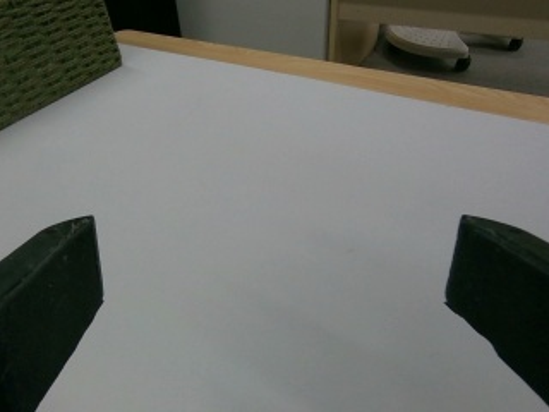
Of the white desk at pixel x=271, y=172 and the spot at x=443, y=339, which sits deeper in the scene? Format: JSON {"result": "white desk at pixel x=271, y=172"}
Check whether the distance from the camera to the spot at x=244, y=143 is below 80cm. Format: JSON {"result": true}
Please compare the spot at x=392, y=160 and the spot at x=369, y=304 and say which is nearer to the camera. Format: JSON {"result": "spot at x=369, y=304"}
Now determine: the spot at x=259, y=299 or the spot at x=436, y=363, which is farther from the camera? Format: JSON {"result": "spot at x=259, y=299"}
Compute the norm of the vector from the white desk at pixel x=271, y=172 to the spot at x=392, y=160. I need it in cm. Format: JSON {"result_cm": 10.4}
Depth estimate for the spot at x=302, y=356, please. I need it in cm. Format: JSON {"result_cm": 21.0}
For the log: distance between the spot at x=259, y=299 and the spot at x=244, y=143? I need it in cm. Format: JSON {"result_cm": 17.3}
